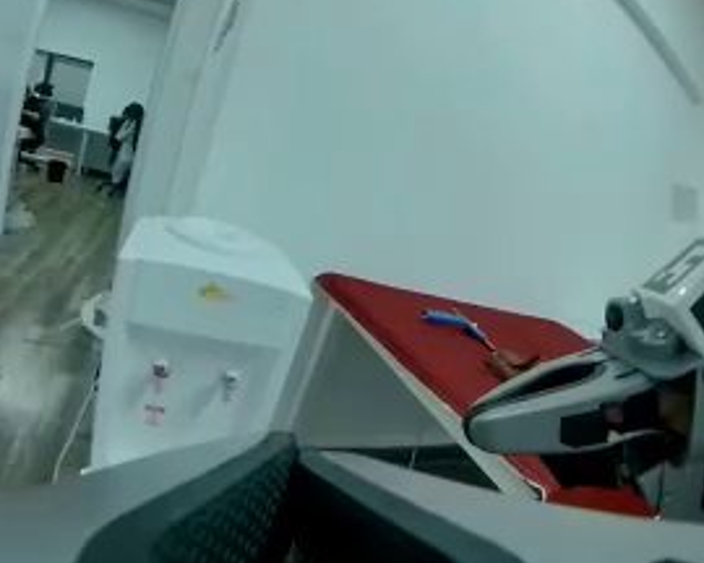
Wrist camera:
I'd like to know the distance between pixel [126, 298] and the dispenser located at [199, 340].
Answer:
Approx. 12.5 cm.
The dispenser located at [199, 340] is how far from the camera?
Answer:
Approx. 55.0 cm.
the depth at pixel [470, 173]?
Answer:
Approx. 117.6 cm.
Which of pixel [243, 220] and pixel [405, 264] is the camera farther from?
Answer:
Pixel [405, 264].
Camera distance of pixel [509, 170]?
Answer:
Approx. 123.8 cm.
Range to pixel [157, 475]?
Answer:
Approx. 7.3 cm.
